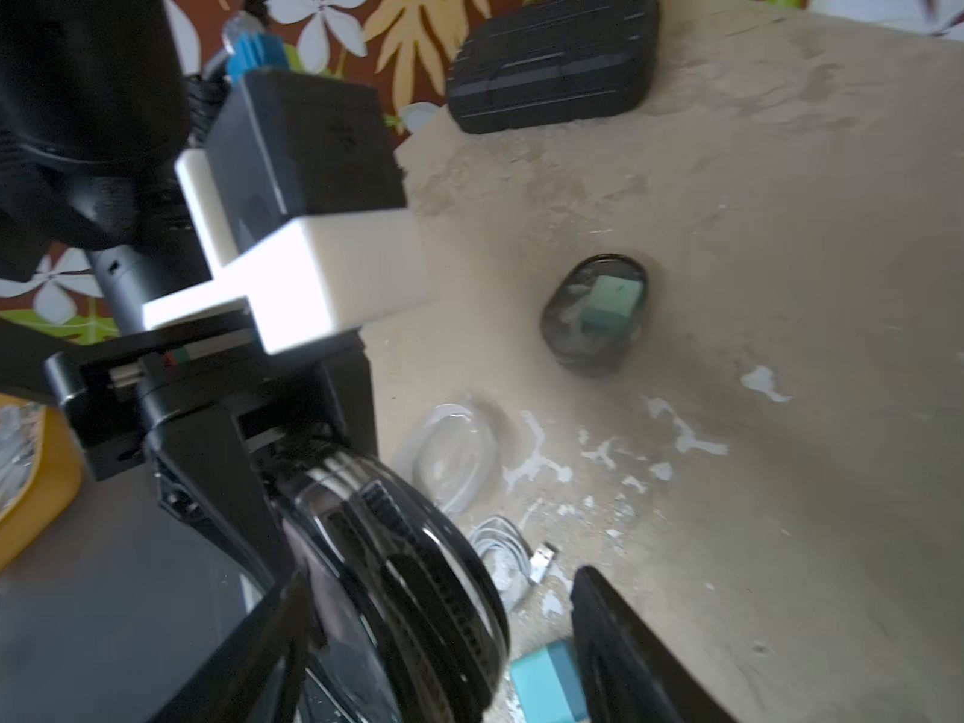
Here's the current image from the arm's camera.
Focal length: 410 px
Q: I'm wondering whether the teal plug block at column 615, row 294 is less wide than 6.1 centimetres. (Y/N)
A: Y
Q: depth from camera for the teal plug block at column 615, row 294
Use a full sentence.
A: From the lens, the teal plug block at column 615, row 294 is about 354 millimetres away.
